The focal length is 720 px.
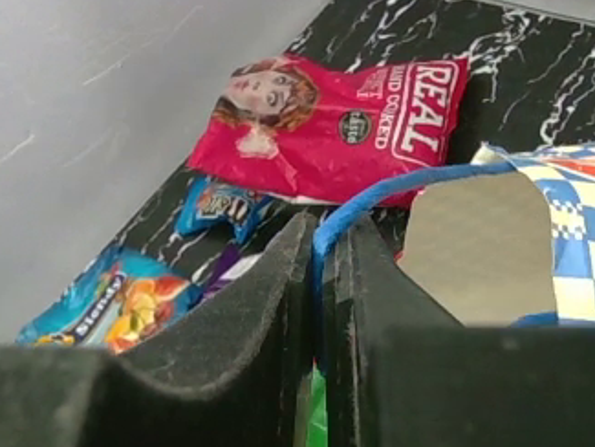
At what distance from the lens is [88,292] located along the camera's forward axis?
0.755 metres

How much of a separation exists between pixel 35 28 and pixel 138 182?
212mm

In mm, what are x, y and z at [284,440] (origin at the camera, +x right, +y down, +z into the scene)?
(-2, 29, 102)

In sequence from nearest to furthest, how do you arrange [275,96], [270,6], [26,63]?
[275,96], [26,63], [270,6]

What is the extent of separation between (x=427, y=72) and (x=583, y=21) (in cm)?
16.9

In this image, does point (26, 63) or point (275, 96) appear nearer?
point (275, 96)

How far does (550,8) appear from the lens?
0.705m

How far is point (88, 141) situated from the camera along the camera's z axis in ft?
2.666

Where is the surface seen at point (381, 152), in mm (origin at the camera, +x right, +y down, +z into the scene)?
(74, -62, 626)

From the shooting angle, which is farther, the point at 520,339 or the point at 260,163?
the point at 260,163

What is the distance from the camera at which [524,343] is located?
3.4cm

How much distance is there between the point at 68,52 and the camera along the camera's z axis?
2.484 ft

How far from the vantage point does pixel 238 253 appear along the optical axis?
2.393ft

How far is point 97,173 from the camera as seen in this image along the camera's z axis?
83.5 centimetres

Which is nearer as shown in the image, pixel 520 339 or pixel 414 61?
pixel 520 339

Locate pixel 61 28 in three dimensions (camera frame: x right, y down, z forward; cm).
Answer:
(-24.1, -20.0, 74.2)

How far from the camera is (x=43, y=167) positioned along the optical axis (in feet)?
2.607

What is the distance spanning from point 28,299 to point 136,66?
28.7 cm

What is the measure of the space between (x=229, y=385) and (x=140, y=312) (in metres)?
0.623

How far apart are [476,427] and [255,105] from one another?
2.140ft

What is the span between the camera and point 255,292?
10.4 cm

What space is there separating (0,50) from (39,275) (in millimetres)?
260

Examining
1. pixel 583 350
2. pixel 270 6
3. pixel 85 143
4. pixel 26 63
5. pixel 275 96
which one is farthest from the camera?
pixel 270 6
